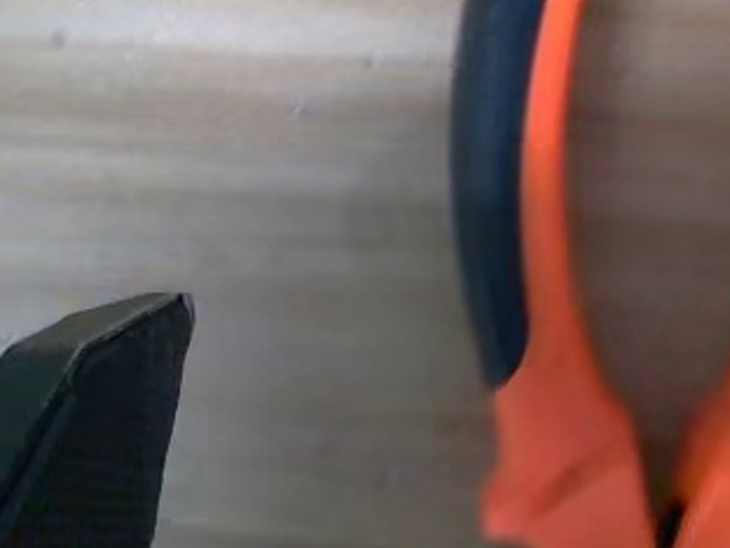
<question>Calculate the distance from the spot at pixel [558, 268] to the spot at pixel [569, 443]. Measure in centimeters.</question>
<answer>Approx. 2.0 centimeters</answer>
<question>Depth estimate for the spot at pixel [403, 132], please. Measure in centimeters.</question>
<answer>Approx. 12.1 centimeters</answer>
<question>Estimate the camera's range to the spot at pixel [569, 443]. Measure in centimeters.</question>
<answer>Approx. 10.2 centimeters</answer>
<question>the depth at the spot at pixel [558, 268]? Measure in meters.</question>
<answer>Approx. 0.102 meters</answer>
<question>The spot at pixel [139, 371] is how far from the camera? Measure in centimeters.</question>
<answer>Approx. 8.6 centimeters</answer>
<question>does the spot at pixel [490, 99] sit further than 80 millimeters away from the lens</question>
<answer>Yes</answer>
